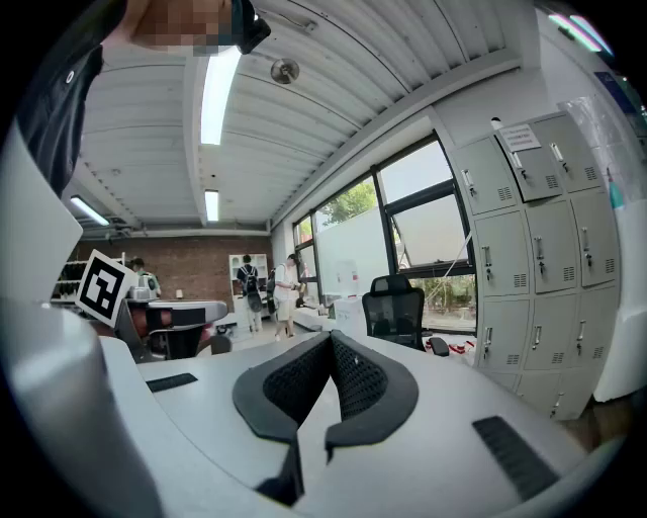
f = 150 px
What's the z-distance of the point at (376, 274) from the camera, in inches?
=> 79.8
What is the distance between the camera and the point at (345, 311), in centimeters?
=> 166.9
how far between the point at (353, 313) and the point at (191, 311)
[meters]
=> 1.618
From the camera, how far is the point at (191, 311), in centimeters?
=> 13.2
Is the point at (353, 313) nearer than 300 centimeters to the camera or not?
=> Yes.
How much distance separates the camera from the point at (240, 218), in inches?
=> 145.6
